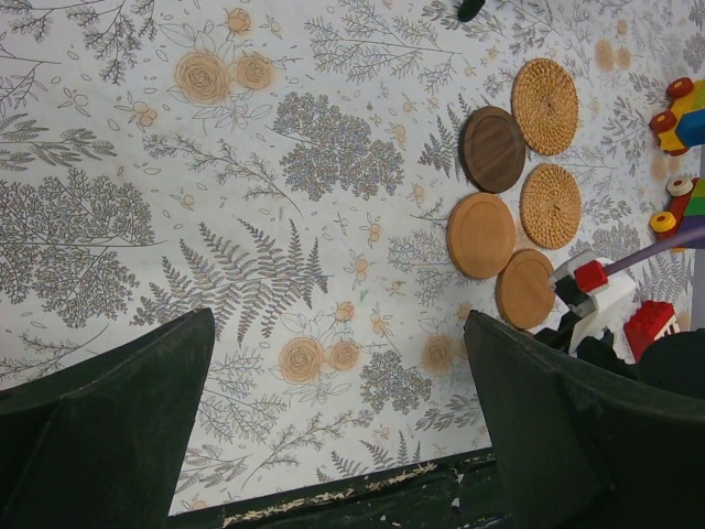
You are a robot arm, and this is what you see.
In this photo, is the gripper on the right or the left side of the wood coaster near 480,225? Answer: left
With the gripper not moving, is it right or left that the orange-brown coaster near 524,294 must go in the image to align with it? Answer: left
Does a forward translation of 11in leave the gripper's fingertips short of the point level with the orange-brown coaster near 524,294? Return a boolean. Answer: false
